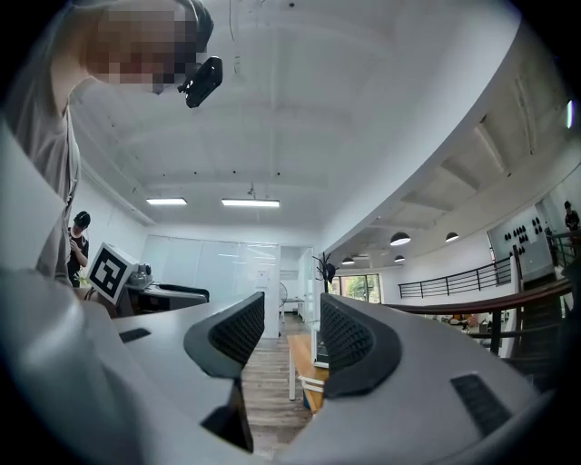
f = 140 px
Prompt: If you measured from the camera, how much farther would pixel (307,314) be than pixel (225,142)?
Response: 4.4 feet

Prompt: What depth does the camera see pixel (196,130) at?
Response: 6.4 feet

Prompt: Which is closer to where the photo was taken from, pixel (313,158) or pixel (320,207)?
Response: pixel (313,158)

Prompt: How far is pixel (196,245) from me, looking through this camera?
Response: 10.9 feet

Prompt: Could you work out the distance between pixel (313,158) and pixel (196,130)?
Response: 7.9 feet

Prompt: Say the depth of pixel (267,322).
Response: 9.3 feet

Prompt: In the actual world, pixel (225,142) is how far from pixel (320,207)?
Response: 9.5 feet

